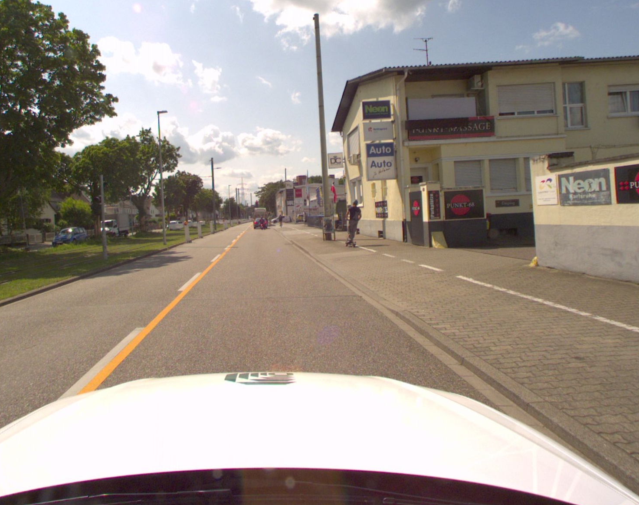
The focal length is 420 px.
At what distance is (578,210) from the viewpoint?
867cm

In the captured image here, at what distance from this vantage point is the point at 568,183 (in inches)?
346

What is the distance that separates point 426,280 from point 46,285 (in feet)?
29.4

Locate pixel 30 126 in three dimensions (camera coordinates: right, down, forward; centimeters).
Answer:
(-1507, -637, 1931)

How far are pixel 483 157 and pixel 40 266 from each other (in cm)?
1877

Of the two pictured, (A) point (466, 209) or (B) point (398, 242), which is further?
(B) point (398, 242)

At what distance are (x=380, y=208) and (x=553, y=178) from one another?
41.0 feet

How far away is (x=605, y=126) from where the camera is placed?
806 inches

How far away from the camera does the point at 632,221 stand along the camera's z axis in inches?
300

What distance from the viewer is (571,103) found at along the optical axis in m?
20.3

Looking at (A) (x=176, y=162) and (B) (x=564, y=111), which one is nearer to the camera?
(B) (x=564, y=111)

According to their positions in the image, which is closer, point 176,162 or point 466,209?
point 466,209

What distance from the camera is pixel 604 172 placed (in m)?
7.97

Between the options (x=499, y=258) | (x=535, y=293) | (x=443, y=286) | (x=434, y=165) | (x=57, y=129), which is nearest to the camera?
(x=535, y=293)

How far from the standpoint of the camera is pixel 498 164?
19.0 meters

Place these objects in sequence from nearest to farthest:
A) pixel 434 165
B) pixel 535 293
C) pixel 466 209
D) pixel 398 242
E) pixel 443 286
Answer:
pixel 535 293 < pixel 443 286 < pixel 466 209 < pixel 398 242 < pixel 434 165

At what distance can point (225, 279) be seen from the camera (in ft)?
32.8

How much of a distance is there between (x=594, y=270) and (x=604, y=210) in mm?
1113

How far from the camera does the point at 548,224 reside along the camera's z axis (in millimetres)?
9465

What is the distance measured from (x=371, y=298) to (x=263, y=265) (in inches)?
230

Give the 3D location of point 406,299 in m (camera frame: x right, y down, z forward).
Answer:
(1.35, 0.74, 7.32)

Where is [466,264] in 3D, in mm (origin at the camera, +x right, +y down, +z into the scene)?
(3410, 236, 10924)

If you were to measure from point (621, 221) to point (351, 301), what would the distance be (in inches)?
182
